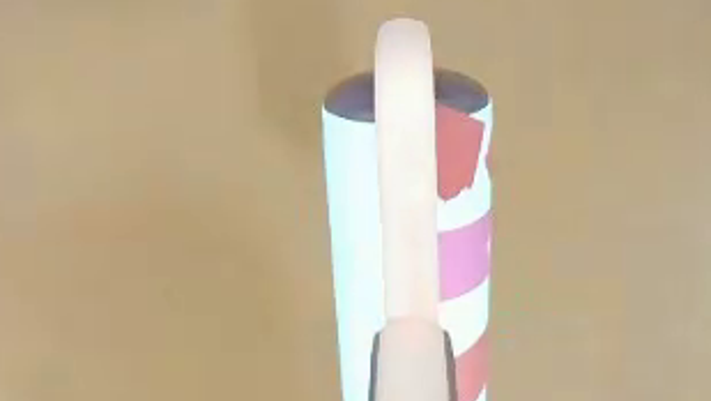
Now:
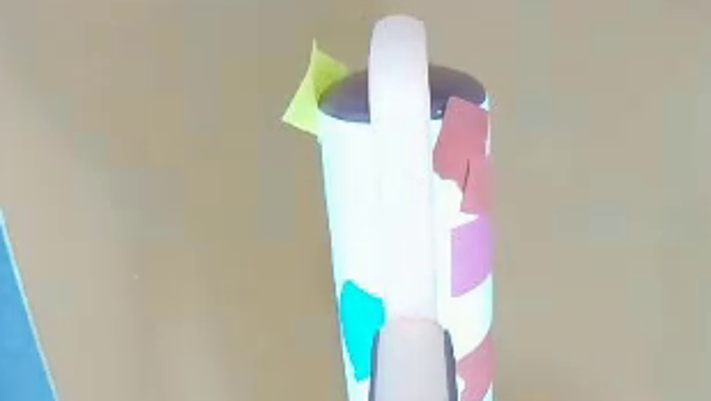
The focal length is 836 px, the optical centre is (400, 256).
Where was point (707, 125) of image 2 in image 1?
[537, 339]
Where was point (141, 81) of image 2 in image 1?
out of view
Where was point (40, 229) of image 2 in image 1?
out of view
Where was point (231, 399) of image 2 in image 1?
out of view
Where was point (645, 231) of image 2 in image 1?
out of view
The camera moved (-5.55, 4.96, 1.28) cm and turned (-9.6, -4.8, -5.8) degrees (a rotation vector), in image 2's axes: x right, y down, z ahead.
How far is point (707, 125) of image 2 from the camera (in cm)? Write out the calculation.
In image 1: (537, 339)
Lens distortion: too large to triangulate
Depth: about 42.4 cm
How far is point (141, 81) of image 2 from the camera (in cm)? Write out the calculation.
In image 1: out of view, so can't triangulate
Depth: about 37.6 cm
